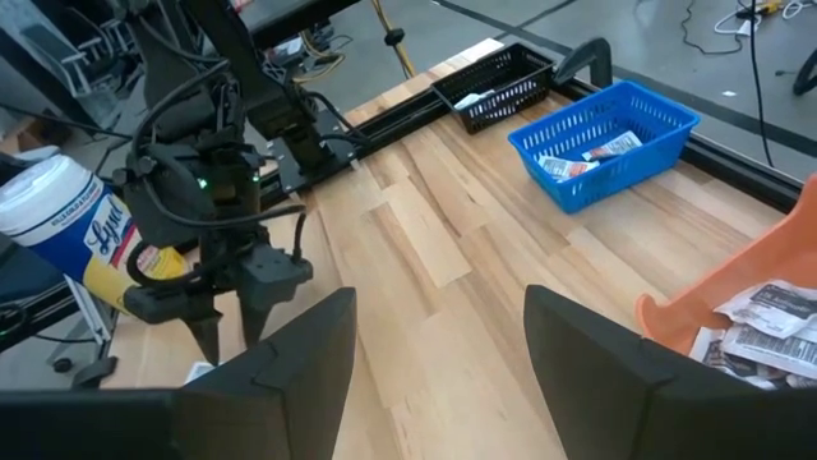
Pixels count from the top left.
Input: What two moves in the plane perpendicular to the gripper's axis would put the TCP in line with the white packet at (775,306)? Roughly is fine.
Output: Shift 25 cm right and 10 cm down.
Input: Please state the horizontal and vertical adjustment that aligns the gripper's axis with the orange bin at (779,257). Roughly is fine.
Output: You'd move 27 cm right and 7 cm down.
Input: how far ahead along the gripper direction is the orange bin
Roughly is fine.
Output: 19 cm.
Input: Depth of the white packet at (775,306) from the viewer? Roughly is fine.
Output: Approximately 29 cm.
